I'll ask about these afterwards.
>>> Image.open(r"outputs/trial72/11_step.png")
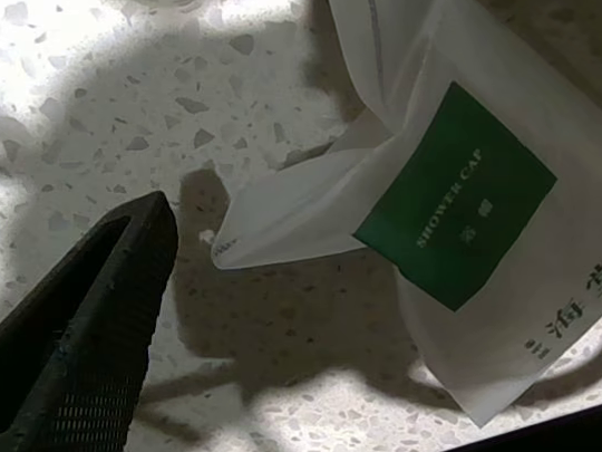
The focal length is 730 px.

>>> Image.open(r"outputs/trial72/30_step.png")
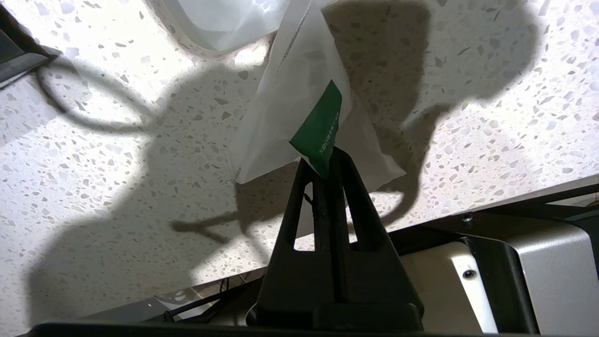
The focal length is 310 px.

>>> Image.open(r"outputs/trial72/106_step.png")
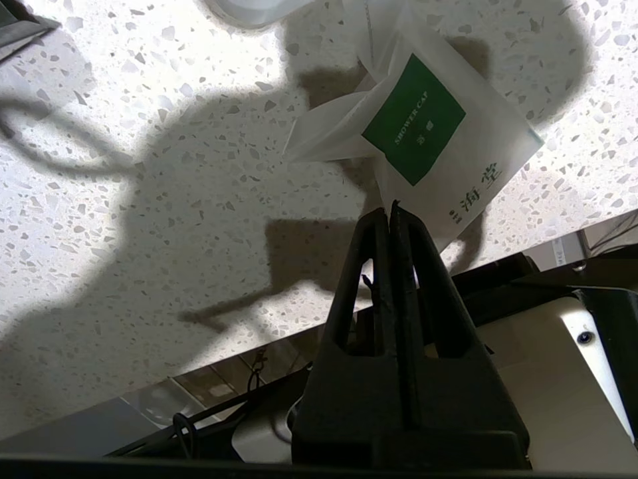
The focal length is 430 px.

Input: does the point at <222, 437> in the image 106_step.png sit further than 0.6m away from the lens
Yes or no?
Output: no
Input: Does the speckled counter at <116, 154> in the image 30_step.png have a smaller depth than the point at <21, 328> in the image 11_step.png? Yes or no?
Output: no
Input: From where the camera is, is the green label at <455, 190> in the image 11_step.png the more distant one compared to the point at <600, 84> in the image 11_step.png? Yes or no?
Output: no
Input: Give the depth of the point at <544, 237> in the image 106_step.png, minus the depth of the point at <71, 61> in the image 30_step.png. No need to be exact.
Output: 0.06m
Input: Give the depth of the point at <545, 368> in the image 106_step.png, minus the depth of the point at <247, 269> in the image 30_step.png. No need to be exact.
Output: 0.03m
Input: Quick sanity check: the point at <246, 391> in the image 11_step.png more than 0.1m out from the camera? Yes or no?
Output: yes
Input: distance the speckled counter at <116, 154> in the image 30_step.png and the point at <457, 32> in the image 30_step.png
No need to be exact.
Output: 0.17m
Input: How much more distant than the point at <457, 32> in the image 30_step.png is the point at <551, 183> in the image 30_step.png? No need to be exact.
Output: 0.04m
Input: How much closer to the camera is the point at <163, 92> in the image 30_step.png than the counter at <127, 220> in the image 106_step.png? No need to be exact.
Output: 0.05m
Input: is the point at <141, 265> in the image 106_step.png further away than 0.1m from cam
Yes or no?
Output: yes
